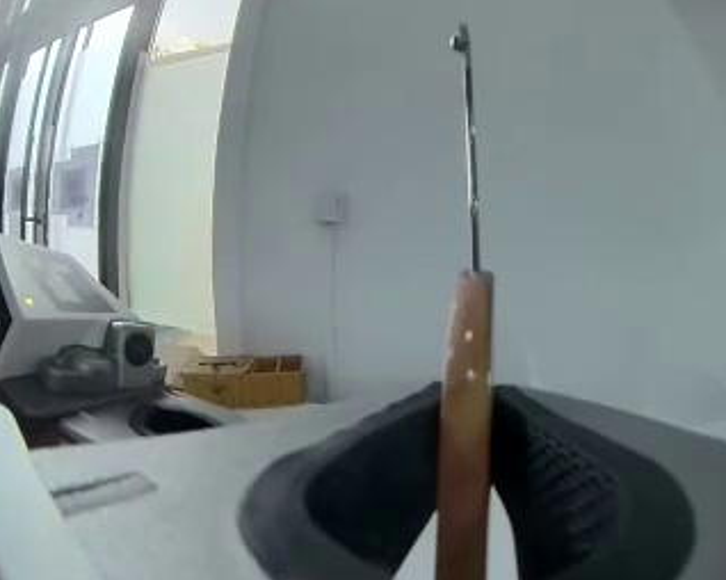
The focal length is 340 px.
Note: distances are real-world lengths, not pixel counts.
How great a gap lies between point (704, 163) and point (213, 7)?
2171 mm

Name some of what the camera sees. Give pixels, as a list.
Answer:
- hanger (466,387)

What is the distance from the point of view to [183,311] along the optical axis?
1.573m

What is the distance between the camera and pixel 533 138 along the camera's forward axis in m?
0.745

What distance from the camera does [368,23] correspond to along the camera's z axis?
0.827 m

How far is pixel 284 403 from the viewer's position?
919 millimetres

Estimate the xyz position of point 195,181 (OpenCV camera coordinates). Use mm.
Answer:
(-742, -431, 1457)

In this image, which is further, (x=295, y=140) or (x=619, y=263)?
(x=295, y=140)

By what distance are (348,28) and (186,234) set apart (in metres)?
1.090

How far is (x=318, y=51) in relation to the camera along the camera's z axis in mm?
886

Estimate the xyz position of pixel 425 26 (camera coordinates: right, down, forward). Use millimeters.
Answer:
(134, -732, 779)

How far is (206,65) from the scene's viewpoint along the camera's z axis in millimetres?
1391

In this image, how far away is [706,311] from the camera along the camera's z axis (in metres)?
0.672

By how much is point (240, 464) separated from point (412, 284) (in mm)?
855

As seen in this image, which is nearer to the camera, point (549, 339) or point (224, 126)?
point (549, 339)

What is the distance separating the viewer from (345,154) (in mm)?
907

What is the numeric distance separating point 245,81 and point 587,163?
103.2 cm

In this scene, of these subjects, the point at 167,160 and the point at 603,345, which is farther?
the point at 167,160
